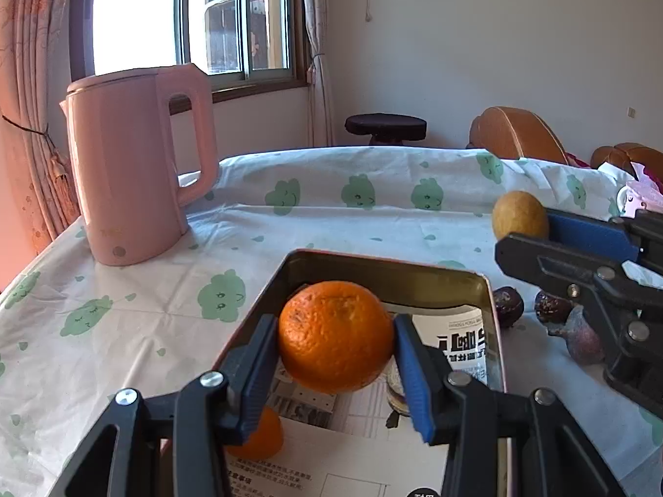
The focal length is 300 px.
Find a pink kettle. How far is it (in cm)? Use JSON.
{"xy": [131, 195], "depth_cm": 26.4}
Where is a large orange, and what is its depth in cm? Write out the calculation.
Location: (334, 325)
Edge pixels: (279, 337), (393, 337)
Apparent size = 393 - 279 = 114 px
Real size ≈ 4.2 cm
Depth = focal length · real size / apparent size = 300 · 4.2 / 114 = 11.1 cm
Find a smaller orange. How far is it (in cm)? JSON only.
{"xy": [266, 440], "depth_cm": 12.2}
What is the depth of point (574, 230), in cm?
10.3
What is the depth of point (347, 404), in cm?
16.3
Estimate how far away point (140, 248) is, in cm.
28.6
